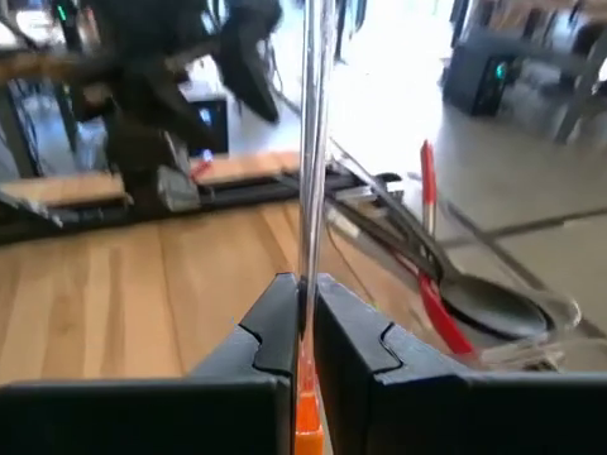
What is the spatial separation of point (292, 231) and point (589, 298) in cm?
169.4

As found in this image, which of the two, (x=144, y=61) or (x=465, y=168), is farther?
(x=465, y=168)

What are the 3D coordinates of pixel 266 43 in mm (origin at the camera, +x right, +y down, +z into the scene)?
(-32, -156, 344)

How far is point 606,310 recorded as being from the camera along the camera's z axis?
5.738ft

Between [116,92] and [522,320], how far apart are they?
0.384 metres

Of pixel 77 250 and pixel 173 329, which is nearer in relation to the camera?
pixel 173 329

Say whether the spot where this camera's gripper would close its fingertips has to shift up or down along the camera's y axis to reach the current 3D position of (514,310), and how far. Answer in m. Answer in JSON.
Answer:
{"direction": "down", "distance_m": 0.059}

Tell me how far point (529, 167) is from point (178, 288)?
9.048 ft

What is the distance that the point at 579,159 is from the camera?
2.833 metres

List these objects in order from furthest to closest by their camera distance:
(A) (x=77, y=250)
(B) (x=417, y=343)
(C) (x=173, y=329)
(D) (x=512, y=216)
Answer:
1. (D) (x=512, y=216)
2. (A) (x=77, y=250)
3. (C) (x=173, y=329)
4. (B) (x=417, y=343)

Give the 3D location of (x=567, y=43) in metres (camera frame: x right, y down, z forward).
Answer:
(1.888, -1.323, 3.066)

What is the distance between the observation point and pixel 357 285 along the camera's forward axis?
54.9 centimetres

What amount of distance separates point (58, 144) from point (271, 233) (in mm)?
2411

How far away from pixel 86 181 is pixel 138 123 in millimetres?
477

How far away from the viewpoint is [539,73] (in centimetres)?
325.4

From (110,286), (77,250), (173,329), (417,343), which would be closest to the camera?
(417,343)

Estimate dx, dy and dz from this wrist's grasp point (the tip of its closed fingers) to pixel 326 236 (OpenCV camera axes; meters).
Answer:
(0.031, -0.003, 0.517)

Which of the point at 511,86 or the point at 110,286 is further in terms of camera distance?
the point at 511,86

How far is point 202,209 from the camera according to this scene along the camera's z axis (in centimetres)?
64.7

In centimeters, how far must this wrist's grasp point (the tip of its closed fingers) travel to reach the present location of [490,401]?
7.5

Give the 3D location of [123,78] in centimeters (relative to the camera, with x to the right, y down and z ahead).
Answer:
(-12.0, -9.9, 26.3)

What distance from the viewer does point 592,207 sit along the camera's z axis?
7.751 feet

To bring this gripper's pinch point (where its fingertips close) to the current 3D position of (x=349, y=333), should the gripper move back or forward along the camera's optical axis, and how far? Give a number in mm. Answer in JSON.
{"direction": "back", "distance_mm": 37}

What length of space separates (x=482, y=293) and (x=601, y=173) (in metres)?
2.859

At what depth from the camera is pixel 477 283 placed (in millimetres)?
434

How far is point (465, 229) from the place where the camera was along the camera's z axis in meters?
2.134

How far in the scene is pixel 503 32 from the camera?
3.327m
